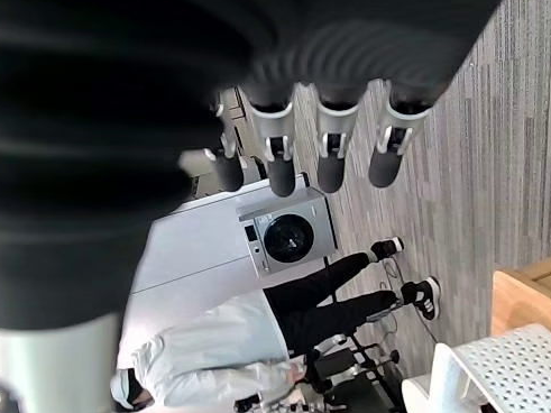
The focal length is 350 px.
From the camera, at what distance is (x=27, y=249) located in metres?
0.064

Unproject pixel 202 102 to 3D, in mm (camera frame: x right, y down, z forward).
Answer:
(-13, -19, 68)

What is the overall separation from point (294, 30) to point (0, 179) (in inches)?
2.26

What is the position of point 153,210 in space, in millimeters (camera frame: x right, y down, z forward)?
(-23, 1, 69)

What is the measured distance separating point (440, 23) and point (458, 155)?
3.262 feet

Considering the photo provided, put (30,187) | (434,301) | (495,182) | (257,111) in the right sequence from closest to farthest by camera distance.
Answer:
(30,187)
(257,111)
(495,182)
(434,301)

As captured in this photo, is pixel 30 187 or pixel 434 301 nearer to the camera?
pixel 30 187

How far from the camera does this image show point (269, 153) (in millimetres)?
168

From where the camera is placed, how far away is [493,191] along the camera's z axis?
2.933 feet

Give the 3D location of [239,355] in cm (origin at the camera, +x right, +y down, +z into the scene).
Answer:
(-11.6, 48.3, 111.3)

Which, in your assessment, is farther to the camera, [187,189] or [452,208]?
[452,208]

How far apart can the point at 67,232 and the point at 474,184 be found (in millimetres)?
1043

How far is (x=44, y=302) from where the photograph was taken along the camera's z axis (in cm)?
6.9

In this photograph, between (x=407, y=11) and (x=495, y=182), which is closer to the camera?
(x=407, y=11)

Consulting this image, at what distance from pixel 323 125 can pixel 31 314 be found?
127mm

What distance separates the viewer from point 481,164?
35.63 inches

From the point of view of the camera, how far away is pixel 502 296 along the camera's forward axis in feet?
1.500

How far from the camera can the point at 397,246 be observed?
1426 millimetres

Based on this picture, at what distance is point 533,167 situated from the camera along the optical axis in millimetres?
793

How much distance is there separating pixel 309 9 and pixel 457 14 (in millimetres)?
34

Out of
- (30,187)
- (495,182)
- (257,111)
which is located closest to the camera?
(30,187)

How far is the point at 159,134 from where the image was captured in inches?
2.49

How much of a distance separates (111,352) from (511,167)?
96.6 cm
